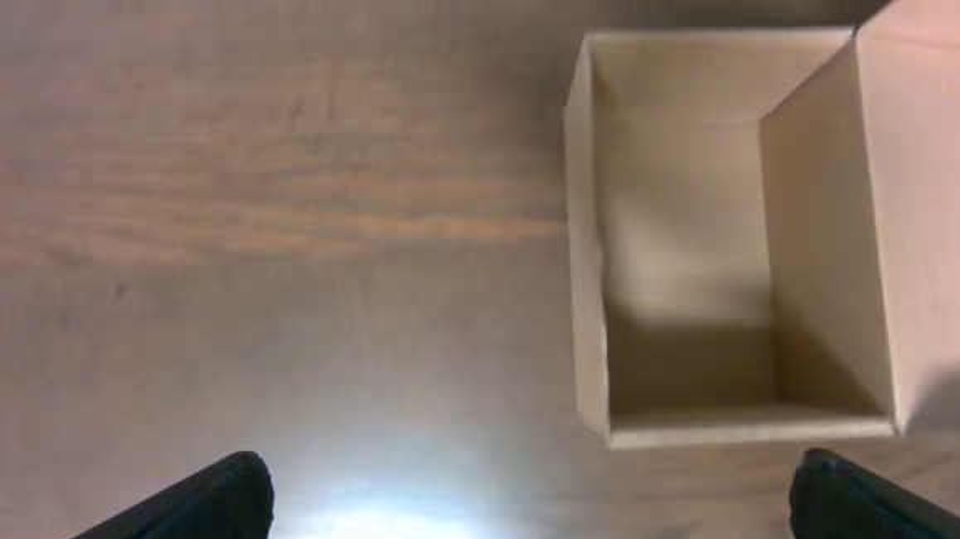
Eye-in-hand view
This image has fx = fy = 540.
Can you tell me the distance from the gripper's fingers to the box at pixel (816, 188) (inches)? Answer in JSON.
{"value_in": 10.7}
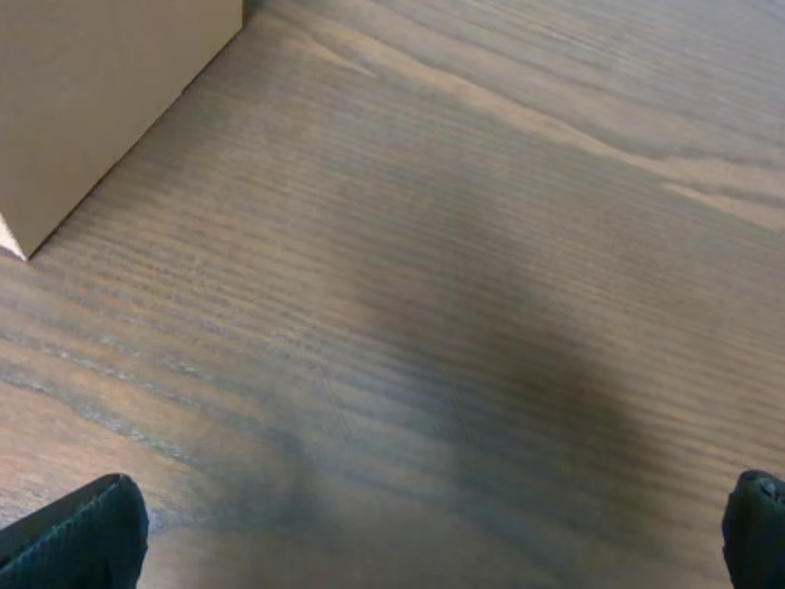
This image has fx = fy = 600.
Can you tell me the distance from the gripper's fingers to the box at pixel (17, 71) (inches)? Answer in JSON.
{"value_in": 5.9}
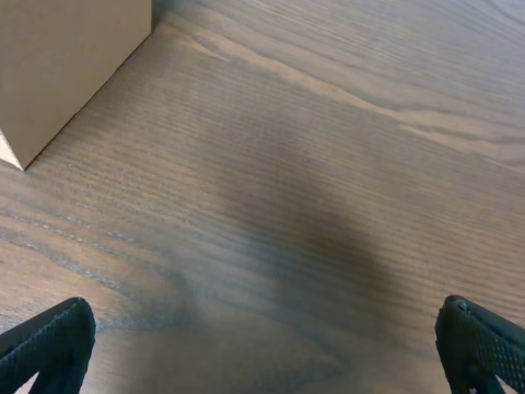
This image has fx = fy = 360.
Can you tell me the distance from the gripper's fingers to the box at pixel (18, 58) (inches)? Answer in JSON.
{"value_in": 6.0}
